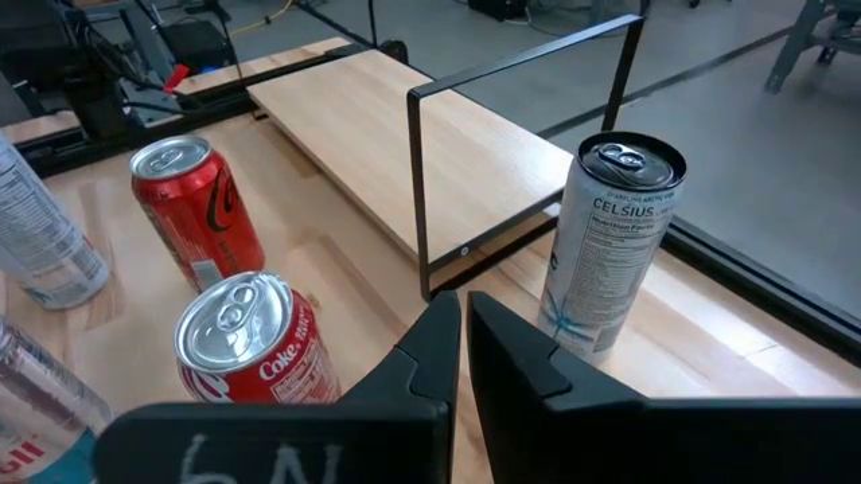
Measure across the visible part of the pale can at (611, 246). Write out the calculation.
Real size ≈ 5.2 cm
Edge pixels: (556, 229), (651, 259)
Size in the image = √((651 - 556)² + (259 - 229)²) = 100 px
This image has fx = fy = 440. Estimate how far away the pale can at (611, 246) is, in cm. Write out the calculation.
Depth = focal length × real size / size in the image = 440 × 5.2 / 100 = 22.9 cm
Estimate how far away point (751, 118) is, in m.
2.134
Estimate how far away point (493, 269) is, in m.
0.381
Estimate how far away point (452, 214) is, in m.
0.367
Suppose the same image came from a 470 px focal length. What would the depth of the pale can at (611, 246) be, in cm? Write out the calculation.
Depth = focal length × real size / size in the image = 470 × 5.2 / 100 = 24.4 cm
